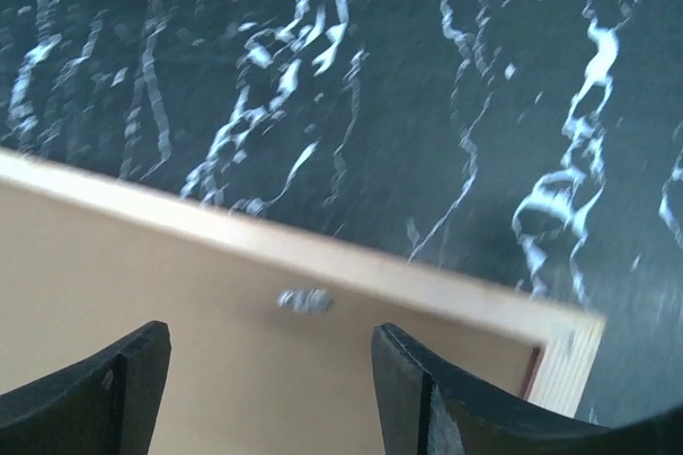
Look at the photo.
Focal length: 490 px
[request] Would the tool's pointing direction hit within 2 centimetres of the small metal clip? Return JSON.
[reply] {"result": false}
[request] Is the gripper going to be short of the small metal clip even after moving 9.6 centimetres in the direction it points? Return JSON.
[reply] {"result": false}
